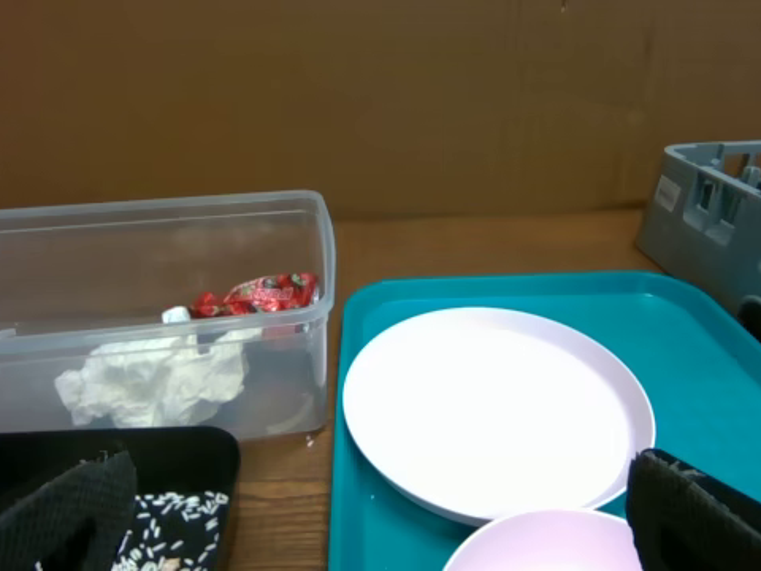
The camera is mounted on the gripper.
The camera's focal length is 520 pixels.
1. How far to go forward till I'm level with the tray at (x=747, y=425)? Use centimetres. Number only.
18.1
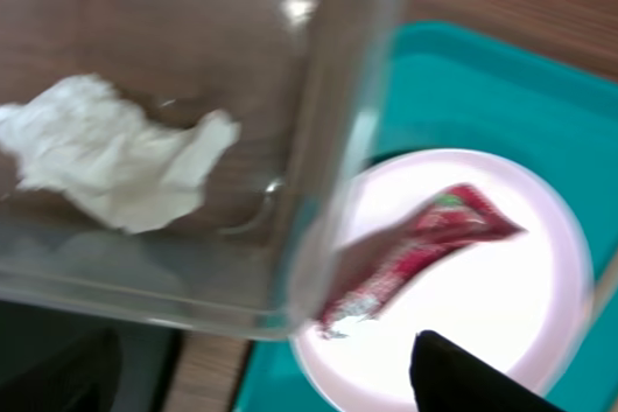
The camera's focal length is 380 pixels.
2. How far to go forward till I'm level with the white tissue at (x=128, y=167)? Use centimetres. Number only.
11.6
